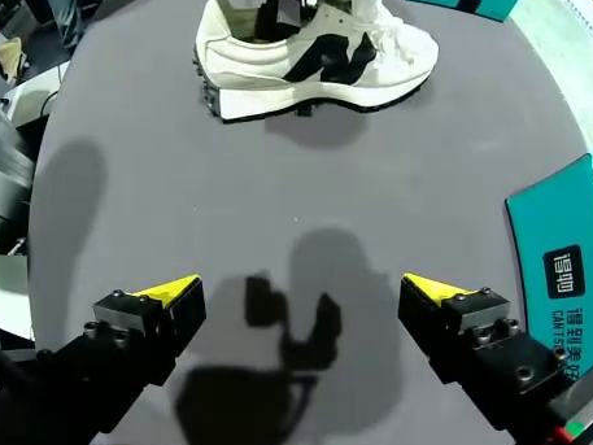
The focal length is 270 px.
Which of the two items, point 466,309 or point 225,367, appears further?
point 225,367

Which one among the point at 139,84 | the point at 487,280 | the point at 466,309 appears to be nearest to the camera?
the point at 466,309

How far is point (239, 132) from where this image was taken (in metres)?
0.275

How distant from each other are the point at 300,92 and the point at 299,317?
0.218 m

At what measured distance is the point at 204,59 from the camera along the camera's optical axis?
206mm

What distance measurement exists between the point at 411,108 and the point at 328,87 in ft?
0.383

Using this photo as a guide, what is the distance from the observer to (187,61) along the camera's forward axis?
29.4cm

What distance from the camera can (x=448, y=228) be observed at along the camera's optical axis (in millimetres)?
263

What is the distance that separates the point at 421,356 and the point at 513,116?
37.0 centimetres

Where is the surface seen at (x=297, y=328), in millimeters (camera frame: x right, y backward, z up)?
(1, -237, -97)

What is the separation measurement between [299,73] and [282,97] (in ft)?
0.120

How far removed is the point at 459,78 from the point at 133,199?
0.461m

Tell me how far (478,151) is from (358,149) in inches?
6.57

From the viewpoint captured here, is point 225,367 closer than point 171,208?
Yes

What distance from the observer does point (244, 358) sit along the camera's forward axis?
0.749 feet

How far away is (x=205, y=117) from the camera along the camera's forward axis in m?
0.278

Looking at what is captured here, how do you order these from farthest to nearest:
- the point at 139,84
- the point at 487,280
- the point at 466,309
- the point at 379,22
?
the point at 139,84, the point at 487,280, the point at 379,22, the point at 466,309

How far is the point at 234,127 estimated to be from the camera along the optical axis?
27.6 centimetres

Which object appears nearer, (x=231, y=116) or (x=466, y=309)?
(x=466, y=309)

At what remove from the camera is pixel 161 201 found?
25.5 centimetres

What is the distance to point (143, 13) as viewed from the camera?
1.039 feet

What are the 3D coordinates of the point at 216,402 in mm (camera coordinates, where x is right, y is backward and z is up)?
(-76, -216, -177)

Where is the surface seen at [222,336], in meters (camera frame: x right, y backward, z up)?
(-0.067, -0.232, -0.107)
